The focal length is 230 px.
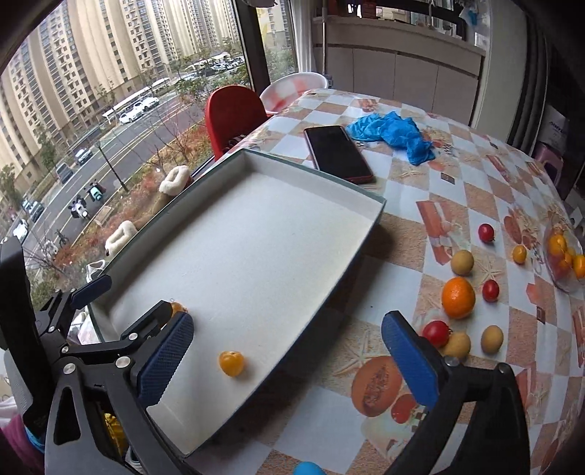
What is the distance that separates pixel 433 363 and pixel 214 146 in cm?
97.1

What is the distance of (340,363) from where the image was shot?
162 millimetres

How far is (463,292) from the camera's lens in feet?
0.475

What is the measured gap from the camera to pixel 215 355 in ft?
0.563

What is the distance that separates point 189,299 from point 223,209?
121mm

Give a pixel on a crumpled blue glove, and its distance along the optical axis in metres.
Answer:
(393,133), 0.308 metres

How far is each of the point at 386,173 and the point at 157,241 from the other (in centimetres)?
31.9

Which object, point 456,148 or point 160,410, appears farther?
point 456,148

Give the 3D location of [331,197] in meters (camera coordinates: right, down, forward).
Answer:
(0.051, -0.061, 0.252)

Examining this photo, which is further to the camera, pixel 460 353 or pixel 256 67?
pixel 256 67

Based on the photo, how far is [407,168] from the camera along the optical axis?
288mm

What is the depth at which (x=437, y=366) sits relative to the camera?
0.061 metres

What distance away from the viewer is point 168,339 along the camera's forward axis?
84 mm

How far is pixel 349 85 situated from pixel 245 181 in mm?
1504

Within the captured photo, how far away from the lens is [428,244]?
0.212 metres

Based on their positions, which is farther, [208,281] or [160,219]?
[160,219]

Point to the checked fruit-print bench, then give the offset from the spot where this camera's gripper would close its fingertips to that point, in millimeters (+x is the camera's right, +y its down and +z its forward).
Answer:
(410,205), offset (153, -92, 118)

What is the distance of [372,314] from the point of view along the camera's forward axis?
0.596 ft

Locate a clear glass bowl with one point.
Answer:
(561,256)

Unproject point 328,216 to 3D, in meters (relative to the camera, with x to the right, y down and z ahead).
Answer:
(0.046, -0.037, 0.246)
